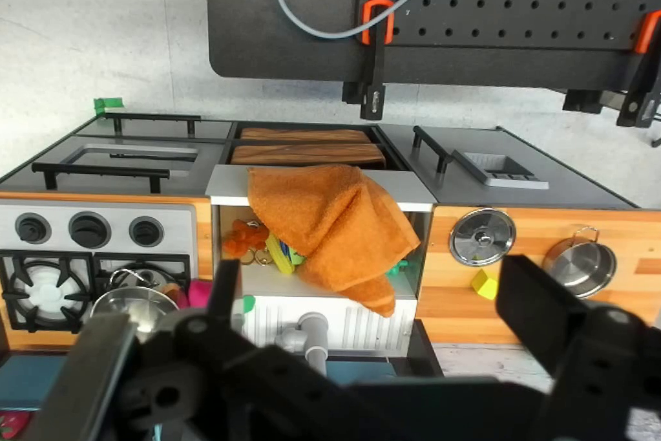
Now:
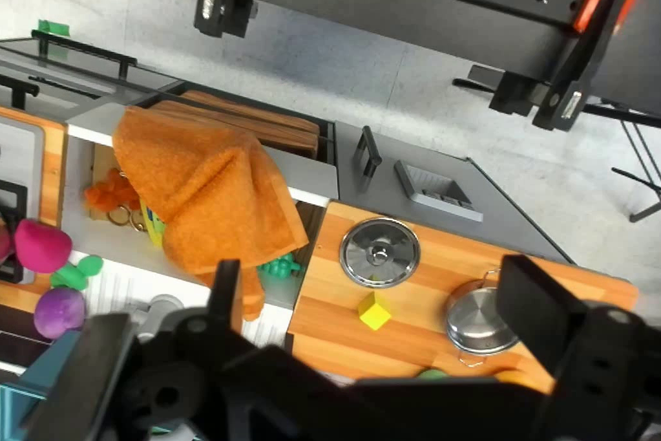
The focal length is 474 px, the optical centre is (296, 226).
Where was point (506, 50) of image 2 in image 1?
[580, 75]
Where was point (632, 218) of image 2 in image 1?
[653, 144]
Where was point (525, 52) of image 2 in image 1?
[595, 74]
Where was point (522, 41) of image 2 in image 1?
[592, 67]
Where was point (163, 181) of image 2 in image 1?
[299, 223]
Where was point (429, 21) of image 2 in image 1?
[518, 66]
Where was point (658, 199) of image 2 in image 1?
out of view
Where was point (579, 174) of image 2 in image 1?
[599, 117]
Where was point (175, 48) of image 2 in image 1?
[219, 94]
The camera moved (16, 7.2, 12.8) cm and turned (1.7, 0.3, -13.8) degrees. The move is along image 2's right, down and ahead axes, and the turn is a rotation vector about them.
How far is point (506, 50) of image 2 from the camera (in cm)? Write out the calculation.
Match in image 1: (580, 75)
Lens distortion: small
Without the rotation = (580, 75) rotated by (-1.7, -0.3, 13.8) degrees = (601, 161)
Parallax in y = 161 - 50 = 111 px
Pixels from centre = 161 - 226 = -65 px
Depth = (focal length · move down - pixels from centre · move ahead) / parallax = (474 · 7.2 - (-65) · 12.8) / 111 = (3412.8 - (-832)) / 111 = 4244.8 / 111 = 38.2 cm
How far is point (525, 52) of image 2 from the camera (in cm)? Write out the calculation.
Match in image 1: (595, 74)
Lens distortion: small
Without the rotation = (595, 74) rotated by (-1.7, -0.3, 13.8) degrees = (615, 164)
Parallax in y = 164 - 52 = 112 px
Pixels from centre = 164 - 226 = -62 px
Depth = (focal length · move down - pixels from centre · move ahead) / parallax = (474 · 7.2 - (-62) · 12.8) / 112 = (3412.8 - (-793.6)) / 112 = 4206.4 / 112 = 37.6 cm
